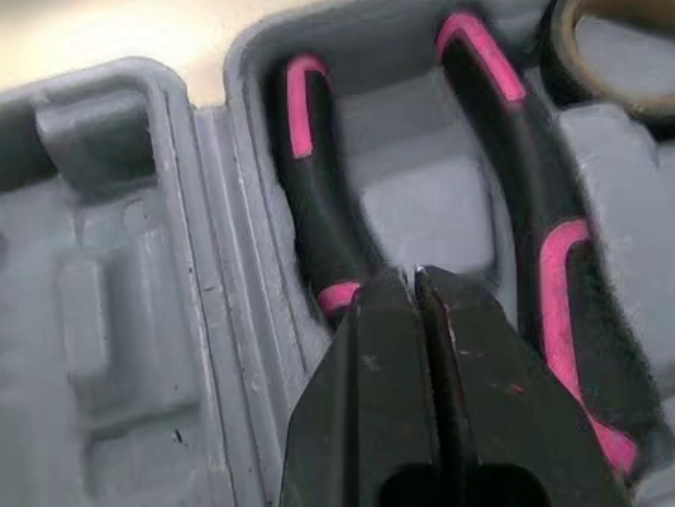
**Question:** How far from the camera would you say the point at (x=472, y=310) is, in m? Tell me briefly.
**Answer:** In this image, the depth of the point at (x=472, y=310) is roughly 0.081 metres.

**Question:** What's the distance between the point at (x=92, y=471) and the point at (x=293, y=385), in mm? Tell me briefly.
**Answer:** The 3D distance between the point at (x=92, y=471) and the point at (x=293, y=385) comes to 42 millimetres.

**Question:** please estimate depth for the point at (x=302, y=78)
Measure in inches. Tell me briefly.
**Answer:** Looking through the camera, the point at (x=302, y=78) is about 4.9 inches away.

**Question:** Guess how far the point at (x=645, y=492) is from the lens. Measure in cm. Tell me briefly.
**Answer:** From the lens, the point at (x=645, y=492) is about 9.4 centimetres away.

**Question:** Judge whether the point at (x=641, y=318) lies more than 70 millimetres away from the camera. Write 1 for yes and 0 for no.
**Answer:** 1

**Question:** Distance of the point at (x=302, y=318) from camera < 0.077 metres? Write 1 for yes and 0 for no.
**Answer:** 0

